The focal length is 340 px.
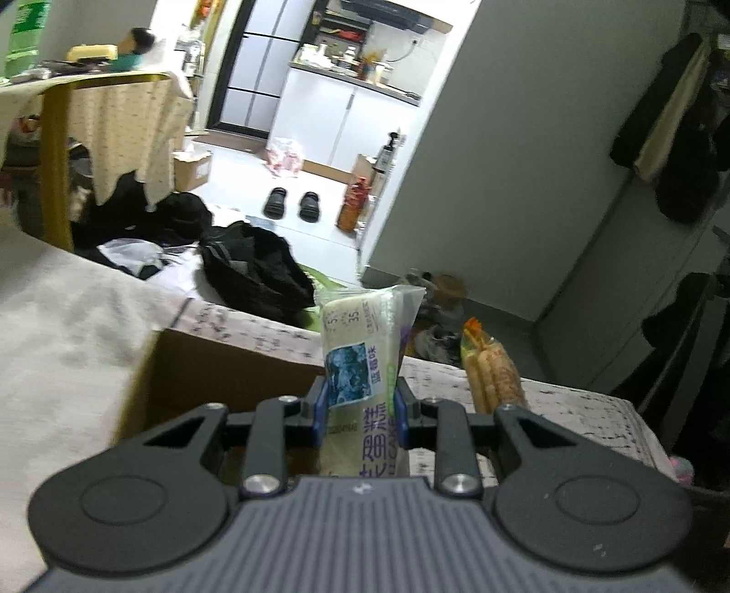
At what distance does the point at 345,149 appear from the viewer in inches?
88.23

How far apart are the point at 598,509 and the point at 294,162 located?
7.576ft

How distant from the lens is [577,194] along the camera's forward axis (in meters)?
1.176

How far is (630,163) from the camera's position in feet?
3.098

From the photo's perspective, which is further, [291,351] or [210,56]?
[210,56]

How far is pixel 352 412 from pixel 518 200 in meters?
1.339

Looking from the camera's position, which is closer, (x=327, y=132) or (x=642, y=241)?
(x=642, y=241)

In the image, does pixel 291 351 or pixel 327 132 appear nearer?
pixel 291 351

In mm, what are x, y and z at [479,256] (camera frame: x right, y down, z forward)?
(498, -204, 1378)

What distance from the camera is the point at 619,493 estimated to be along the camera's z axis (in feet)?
0.148

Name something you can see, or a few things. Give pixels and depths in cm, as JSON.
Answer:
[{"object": "box", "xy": [219, 365], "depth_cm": 25.6}, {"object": "pale cake pack", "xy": [361, 347], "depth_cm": 13.9}]

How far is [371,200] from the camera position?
5.282 feet

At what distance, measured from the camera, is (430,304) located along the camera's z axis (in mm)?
1317

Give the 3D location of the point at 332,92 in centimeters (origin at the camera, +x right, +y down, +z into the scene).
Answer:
(-19.9, -143.8, 199.2)

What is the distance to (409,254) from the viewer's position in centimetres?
138.2

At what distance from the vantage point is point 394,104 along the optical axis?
204.7 cm

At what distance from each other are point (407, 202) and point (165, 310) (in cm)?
105.2

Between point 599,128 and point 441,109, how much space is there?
0.675 meters
